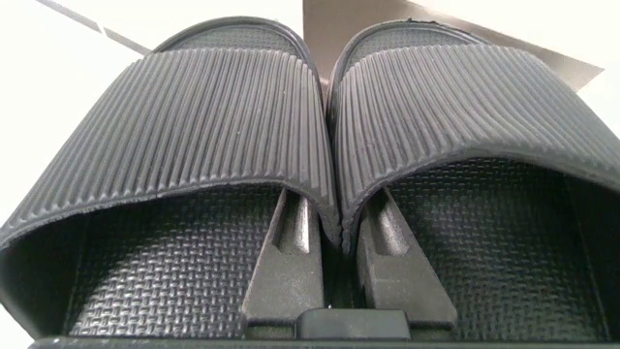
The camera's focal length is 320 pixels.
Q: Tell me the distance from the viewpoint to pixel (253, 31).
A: 13 cm
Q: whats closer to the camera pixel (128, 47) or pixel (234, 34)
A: Pixel (234, 34)
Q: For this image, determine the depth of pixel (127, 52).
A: 113 cm
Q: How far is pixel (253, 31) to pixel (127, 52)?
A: 123 cm
